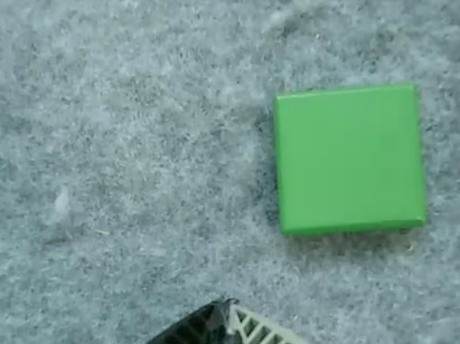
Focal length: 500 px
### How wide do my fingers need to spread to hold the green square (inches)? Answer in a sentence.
Width-wise, the green square comes in at 1.4 inches.

